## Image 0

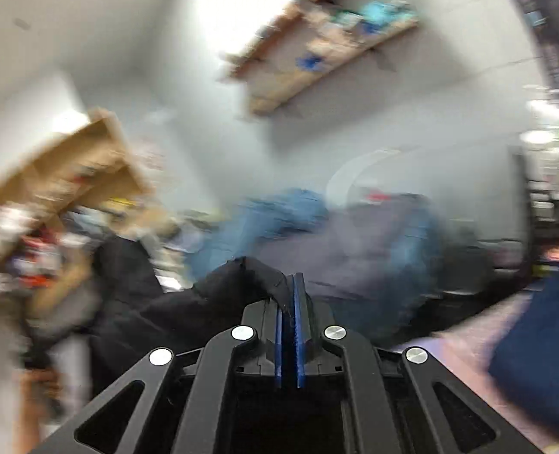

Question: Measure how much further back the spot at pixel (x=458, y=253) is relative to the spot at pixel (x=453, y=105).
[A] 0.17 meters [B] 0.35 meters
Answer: A

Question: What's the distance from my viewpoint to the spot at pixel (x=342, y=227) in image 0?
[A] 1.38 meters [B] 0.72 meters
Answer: A

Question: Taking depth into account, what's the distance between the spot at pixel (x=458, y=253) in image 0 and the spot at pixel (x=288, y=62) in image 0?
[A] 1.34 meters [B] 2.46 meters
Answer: A

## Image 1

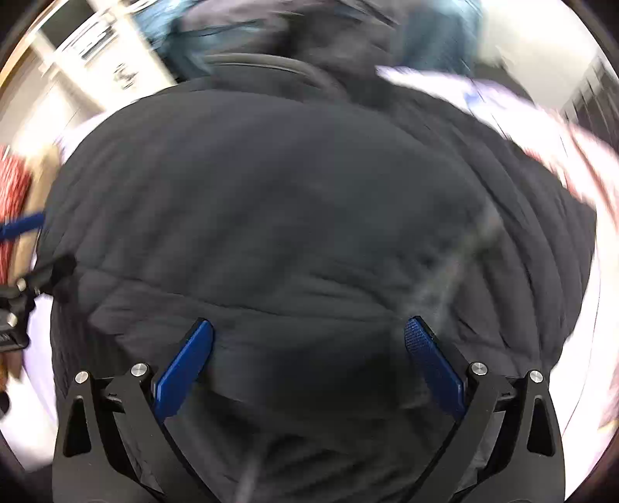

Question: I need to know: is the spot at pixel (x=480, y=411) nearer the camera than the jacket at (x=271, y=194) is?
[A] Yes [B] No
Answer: A

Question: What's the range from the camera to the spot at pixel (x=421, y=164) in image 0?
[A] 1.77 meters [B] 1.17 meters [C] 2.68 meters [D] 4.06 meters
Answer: B

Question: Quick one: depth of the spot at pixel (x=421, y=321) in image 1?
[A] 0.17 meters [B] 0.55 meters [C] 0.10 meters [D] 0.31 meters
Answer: C

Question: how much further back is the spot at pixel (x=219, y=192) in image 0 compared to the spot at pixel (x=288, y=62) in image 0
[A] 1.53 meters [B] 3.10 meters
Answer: A

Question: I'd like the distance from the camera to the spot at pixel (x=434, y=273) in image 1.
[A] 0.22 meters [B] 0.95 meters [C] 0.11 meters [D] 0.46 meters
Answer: C

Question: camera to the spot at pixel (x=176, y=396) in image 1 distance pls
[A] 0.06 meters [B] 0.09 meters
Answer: A

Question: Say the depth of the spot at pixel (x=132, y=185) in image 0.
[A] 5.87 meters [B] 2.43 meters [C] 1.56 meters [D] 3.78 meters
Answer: C

